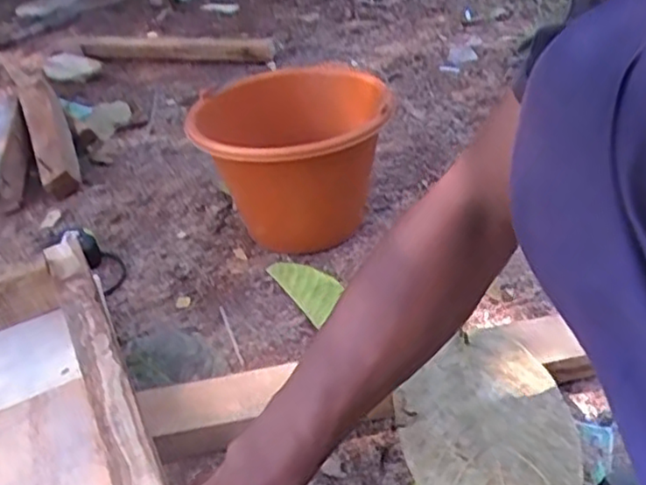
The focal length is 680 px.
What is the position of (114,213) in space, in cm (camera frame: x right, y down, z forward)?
(-31.3, -4.4, 101.5)

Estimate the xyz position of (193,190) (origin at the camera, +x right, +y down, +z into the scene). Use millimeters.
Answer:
(-198, -80, 1038)

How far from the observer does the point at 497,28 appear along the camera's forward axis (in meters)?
1.46

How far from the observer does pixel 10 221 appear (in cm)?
103.2

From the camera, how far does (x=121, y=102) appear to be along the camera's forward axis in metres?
1.35

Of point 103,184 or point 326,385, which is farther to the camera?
point 103,184

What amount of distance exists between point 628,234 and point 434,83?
1.06 metres

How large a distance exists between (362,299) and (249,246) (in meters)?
0.45

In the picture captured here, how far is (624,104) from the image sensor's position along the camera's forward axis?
0.743 feet

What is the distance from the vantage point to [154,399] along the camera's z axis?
2.102 ft

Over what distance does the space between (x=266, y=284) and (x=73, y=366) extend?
0.25 m

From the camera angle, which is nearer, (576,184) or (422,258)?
(576,184)

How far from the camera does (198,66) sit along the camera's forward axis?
1.43m

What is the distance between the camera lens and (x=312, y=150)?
74.3 centimetres

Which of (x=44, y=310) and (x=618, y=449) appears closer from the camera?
(x=618, y=449)

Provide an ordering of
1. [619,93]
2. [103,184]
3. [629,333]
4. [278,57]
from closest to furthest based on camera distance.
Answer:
1. [619,93]
2. [629,333]
3. [103,184]
4. [278,57]

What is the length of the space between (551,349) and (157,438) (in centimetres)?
37.0

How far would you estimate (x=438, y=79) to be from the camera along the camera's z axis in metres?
1.26

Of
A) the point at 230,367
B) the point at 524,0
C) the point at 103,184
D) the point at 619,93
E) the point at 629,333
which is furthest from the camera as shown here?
the point at 524,0

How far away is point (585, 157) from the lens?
24.2 centimetres

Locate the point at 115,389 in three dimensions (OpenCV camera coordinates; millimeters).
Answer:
(-176, 124, 574)

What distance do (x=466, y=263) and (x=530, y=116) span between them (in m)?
0.20

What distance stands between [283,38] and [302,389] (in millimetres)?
1201
